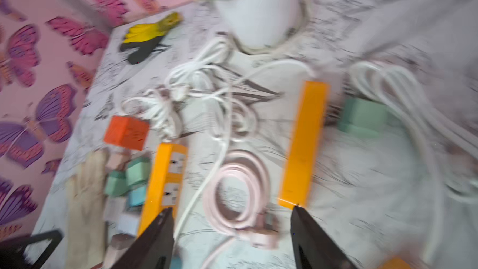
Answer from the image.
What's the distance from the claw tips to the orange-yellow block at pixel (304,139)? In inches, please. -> Around 6.4 in to the orange-yellow block at pixel (304,139).
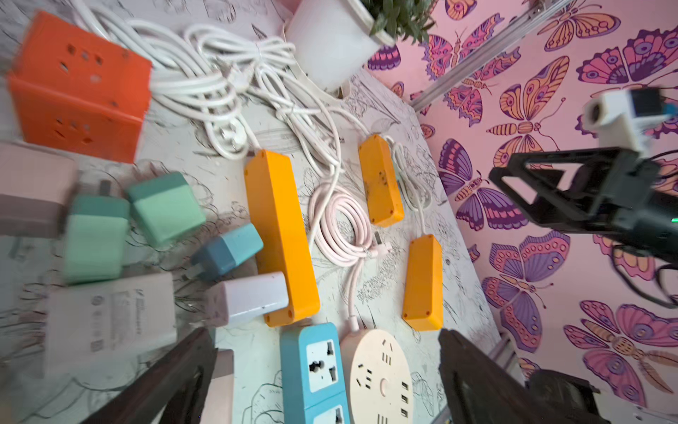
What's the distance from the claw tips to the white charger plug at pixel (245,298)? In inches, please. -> Around 3.8 in to the white charger plug at pixel (245,298).
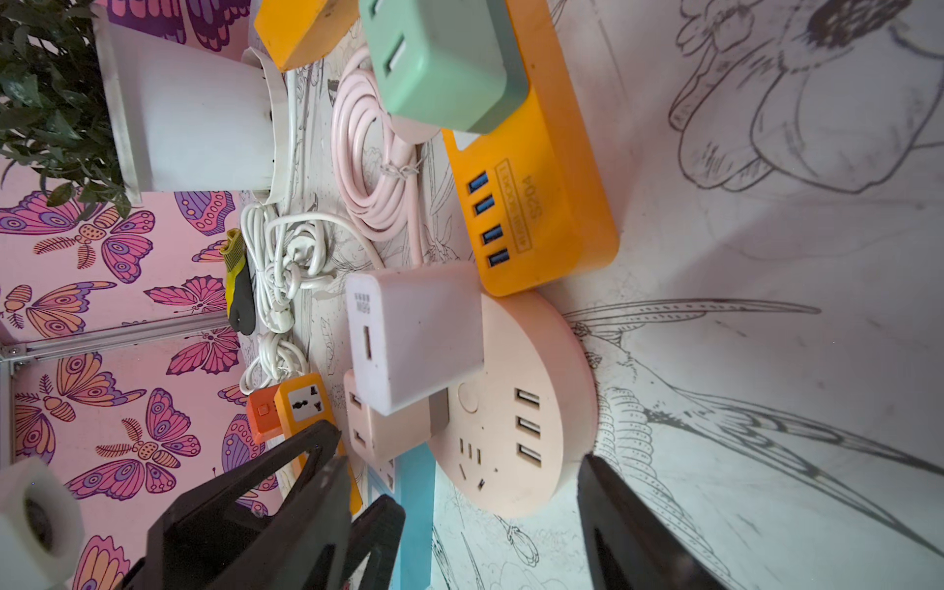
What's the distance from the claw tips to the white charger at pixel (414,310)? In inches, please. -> Around 2.2 in to the white charger at pixel (414,310).
